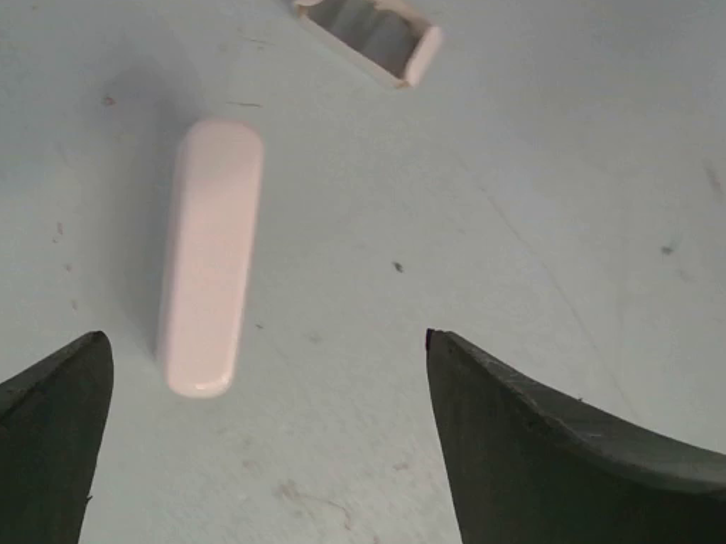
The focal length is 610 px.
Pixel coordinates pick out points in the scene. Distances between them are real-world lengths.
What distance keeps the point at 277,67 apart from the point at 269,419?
15.8cm

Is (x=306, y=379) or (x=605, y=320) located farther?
(x=605, y=320)

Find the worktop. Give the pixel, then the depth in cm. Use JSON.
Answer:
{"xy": [593, 210], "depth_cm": 33.4}

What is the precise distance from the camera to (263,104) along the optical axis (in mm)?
267

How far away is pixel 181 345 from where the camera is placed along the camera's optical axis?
0.219 metres

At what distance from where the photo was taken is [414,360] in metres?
0.298

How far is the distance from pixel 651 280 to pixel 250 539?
0.246m

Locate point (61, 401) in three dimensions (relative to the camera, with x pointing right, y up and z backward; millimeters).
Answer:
(-56, -24, -106)

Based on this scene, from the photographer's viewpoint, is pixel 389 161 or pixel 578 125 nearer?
pixel 389 161

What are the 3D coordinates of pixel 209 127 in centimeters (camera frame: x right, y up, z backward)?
(-5.5, 5.2, -21.2)

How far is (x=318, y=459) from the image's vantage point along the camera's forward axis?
0.922ft

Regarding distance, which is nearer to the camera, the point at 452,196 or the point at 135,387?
the point at 135,387

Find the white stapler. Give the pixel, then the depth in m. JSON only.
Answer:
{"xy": [210, 253], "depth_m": 0.218}

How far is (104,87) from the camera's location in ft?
0.791

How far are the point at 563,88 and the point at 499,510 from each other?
0.268 meters

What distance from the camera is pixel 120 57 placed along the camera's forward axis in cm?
24.3

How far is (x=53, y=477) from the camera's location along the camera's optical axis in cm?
10.1

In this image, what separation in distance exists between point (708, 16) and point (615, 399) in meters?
0.214

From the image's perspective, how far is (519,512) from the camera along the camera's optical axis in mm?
98
